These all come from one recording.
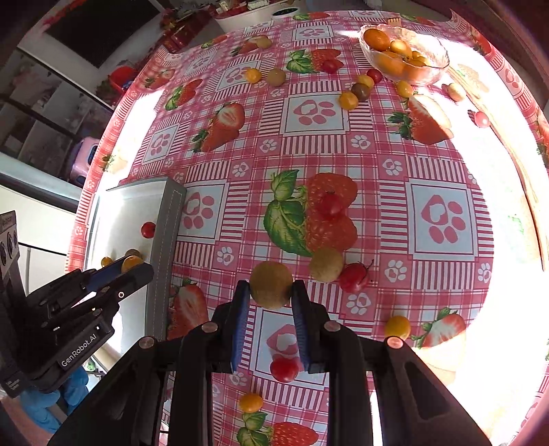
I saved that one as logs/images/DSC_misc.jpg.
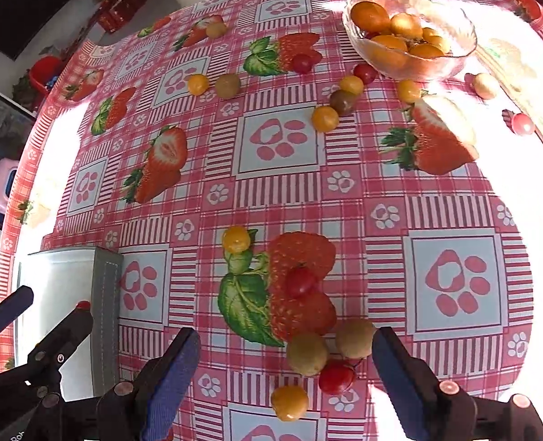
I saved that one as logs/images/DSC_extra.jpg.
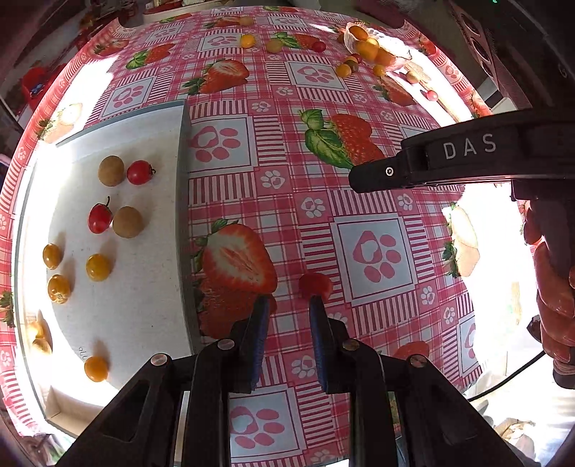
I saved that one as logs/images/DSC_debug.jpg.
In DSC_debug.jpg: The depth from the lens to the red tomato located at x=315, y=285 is 16.2 centimeters.
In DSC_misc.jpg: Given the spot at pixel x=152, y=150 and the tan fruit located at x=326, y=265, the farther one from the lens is the spot at pixel x=152, y=150.
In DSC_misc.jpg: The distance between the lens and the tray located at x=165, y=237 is 21.4 centimeters.
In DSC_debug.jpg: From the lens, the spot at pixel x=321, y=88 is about 22.2 centimeters away.
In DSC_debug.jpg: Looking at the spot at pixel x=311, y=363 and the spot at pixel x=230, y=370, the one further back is the spot at pixel x=311, y=363.
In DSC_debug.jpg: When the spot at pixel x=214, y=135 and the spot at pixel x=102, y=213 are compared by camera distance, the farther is the spot at pixel x=214, y=135.
